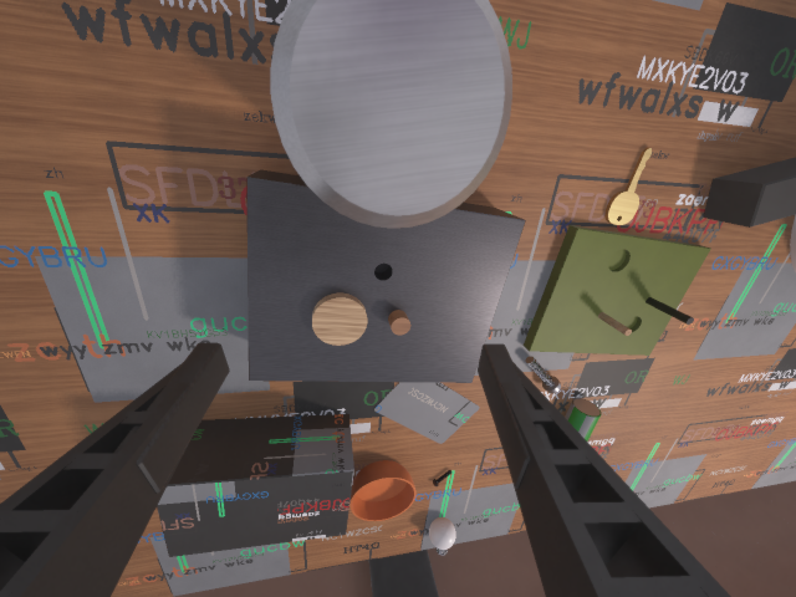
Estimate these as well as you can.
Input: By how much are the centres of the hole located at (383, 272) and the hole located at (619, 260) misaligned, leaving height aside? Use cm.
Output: 19
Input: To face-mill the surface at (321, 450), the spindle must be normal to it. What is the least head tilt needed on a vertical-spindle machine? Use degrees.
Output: 90
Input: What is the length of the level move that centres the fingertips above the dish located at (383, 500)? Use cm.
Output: 24
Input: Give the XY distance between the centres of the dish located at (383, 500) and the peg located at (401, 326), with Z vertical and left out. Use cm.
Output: 20
